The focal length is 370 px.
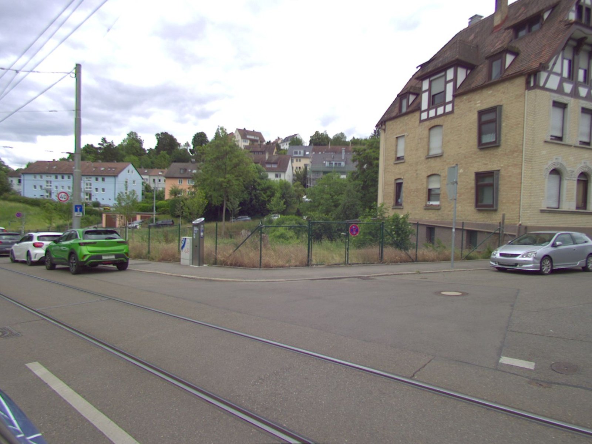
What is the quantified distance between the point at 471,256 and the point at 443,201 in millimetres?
6942

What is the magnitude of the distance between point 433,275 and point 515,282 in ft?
8.36

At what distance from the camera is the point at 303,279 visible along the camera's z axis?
10855mm

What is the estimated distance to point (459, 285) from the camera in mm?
9919

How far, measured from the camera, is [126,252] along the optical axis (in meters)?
13.2

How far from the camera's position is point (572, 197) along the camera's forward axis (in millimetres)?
18243

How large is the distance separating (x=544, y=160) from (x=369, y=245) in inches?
355

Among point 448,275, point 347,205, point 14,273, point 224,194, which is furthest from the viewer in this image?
point 224,194

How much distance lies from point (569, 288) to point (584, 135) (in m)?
13.7

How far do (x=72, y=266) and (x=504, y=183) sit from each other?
19.1 m

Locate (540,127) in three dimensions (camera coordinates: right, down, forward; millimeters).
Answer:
(11392, -4275, 17182)

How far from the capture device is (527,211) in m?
17.3

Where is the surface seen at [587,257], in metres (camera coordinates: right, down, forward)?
(10.03, 1.20, 12.72)

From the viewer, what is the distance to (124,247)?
1308 cm

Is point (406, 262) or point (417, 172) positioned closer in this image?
point (406, 262)

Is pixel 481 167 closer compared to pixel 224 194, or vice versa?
pixel 481 167

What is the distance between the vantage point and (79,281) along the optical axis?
11.3 m

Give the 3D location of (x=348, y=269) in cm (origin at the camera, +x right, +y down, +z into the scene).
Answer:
(185, 163, 1293)

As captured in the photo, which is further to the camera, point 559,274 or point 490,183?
point 490,183

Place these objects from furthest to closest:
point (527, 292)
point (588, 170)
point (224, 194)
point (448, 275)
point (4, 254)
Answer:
point (224, 194) → point (4, 254) → point (588, 170) → point (448, 275) → point (527, 292)

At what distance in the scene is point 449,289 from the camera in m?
9.26

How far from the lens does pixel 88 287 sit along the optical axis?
9.98 meters

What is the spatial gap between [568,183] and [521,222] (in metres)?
3.25
